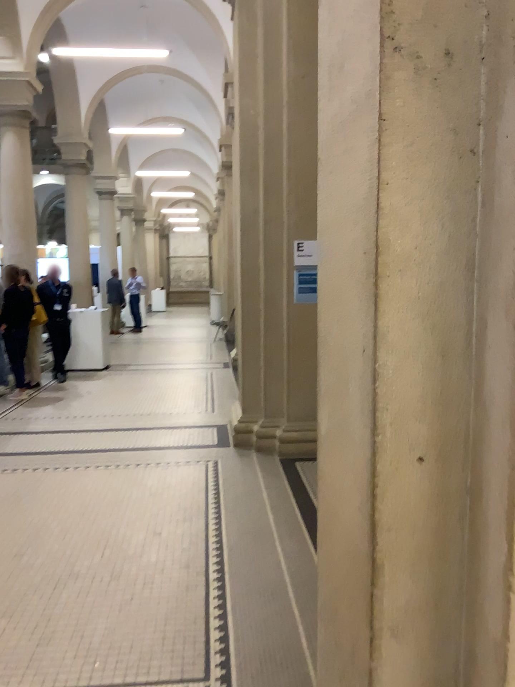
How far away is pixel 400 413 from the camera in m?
1.06

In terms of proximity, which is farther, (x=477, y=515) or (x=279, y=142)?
(x=279, y=142)

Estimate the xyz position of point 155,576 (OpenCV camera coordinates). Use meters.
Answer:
(-0.52, 1.20, 2.91)

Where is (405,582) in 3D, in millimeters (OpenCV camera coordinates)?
(280, 461, 1096)

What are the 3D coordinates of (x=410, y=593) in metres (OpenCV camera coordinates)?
(0.29, 0.48, 1.10)

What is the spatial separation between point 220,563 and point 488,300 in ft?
8.15

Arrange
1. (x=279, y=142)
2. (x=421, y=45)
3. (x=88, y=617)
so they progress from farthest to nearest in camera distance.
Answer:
1. (x=279, y=142)
2. (x=88, y=617)
3. (x=421, y=45)

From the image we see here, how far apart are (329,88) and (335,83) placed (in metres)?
0.06

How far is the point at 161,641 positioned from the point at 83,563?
850 millimetres

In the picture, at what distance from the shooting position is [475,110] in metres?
1.00

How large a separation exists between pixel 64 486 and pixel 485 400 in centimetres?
388

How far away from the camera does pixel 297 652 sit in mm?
2303

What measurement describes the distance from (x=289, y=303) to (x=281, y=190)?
3.06ft

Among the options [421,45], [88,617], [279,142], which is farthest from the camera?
[279,142]

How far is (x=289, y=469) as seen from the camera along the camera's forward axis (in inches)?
177

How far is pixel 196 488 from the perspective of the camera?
13.5ft

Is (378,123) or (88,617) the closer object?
(378,123)

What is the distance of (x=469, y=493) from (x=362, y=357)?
324mm

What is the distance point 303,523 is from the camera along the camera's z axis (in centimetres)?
353

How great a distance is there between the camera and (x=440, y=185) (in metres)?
1.02

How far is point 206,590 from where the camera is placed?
2.78 m

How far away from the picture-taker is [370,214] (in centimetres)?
103
